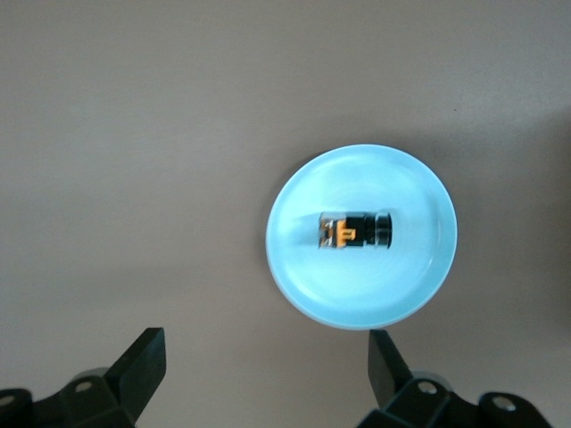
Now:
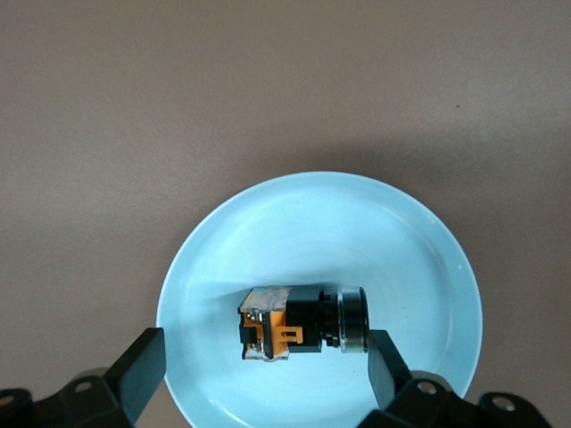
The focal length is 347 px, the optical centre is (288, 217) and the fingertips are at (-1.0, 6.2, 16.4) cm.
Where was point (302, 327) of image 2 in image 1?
[355, 229]
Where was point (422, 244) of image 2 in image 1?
[426, 193]
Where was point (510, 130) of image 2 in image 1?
[486, 126]
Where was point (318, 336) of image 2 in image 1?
[363, 237]
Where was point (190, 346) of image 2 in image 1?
[283, 244]
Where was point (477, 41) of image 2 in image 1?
[470, 68]
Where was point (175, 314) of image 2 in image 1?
[275, 225]
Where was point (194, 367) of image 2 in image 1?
[285, 258]
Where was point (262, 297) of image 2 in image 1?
[331, 214]
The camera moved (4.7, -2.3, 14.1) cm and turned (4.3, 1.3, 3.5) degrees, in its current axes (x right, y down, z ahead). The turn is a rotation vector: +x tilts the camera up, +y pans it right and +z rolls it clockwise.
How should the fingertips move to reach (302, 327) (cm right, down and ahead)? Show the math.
In image 1: (355, 229)
Lens distortion: small
Corrected for the turn = (355, 229) rotated by (-4.3, -1.3, -3.5) degrees = (349, 251)
Disparity in y = 251 − 327 = -76 px
Pixels from centre = 251 − 217 = 34 px
Depth = (focal length × move down − pixels from centre × move ahead) / disparity = (347 × (-2.3) − 34 × 14.1) / (-76) = (-798.1 − 479.4) / (-76) = -1277.5 / (-76) = 16.8 cm
Right of the camera = (x − centre x) × depth / focal length = (302 − 288) × 16.8 / 347 = 0.7 cm
Down from the camera = (y − centre y) × depth / focal length = (327 − 217) × 16.8 / 347 = 5.3 cm
Offset = (right, down, depth) − fingertips = (0.7, 5.3, 16.8) − (-1.0, 6.2, 16.4) = (1.7, -0.9, 0.4) cm
Between the fingers? yes
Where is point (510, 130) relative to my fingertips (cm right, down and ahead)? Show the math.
In image 1: (486, 126)
Lens distortion: small
Corrected for the turn = (486, 126) rotated by (-4.3, -1.3, -3.5) degrees = (467, 143)
Disparity in x = 467 − 510 = -43 px
Pixels from centre = 467 − 288 = 179 px
Depth = (focal length × move right − pixels from centre × move ahead) / disparity = (347 × 4.7 − 179 × 14.1) / (-43) = (1630.9 − 2523.9) / (-43) = -893 / (-43) = 20.8 cm
Right of the camera ≈ 13.5 cm
Down from the camera ≈ -5.3 cm
Offset = (right, down, depth) − fingertips = (13.5, -5.3, 20.8) − (-1.0, 6.2, 16.4) = (14.5, -11.5, 4.4) cm
Between the fingers? no
